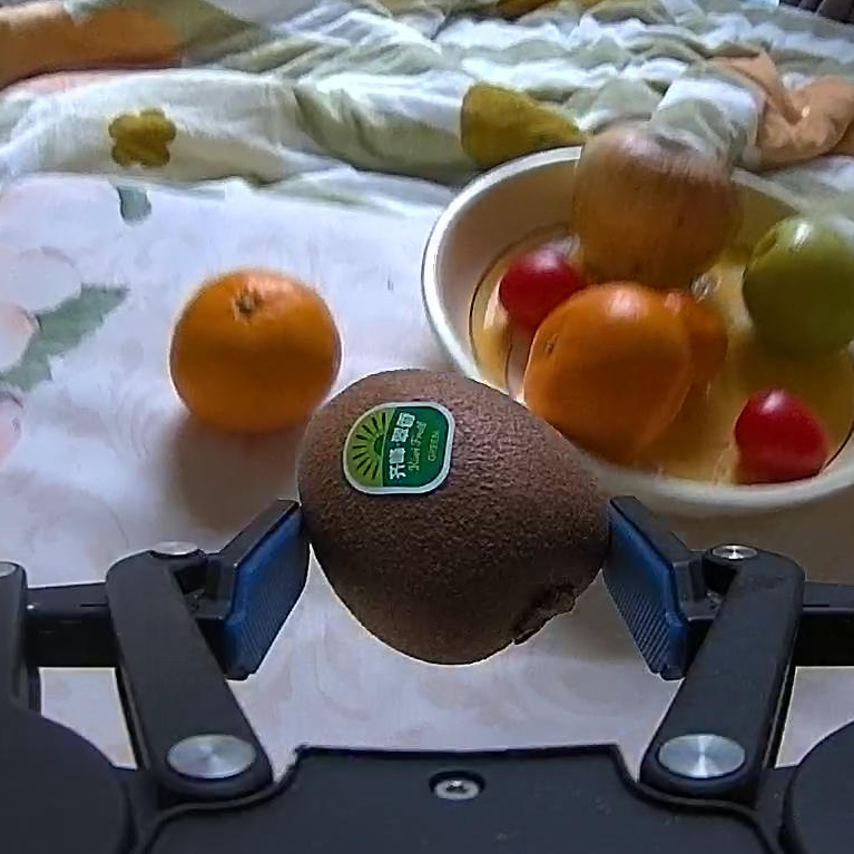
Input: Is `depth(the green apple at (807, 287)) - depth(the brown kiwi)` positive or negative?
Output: Positive.
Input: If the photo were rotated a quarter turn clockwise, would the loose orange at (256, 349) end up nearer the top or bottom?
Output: Top.
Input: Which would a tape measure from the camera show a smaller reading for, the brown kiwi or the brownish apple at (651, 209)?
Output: The brown kiwi.
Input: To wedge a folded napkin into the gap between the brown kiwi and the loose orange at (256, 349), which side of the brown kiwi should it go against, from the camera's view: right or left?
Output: Left.
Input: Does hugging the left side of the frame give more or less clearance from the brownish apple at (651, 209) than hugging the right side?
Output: More.
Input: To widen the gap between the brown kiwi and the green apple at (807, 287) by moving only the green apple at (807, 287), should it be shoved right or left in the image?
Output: Right.
